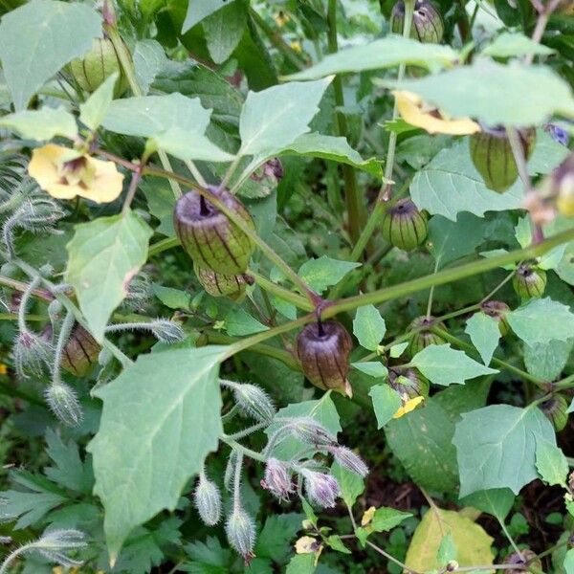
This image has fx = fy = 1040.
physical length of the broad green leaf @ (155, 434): 69 millimeters
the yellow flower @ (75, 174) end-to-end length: 29 millimeters
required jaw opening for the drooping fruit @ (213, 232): 24 millimeters
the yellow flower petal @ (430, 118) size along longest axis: 26 millimeters
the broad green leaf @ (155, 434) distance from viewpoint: 327 millimeters
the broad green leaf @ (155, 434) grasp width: 40 millimeters
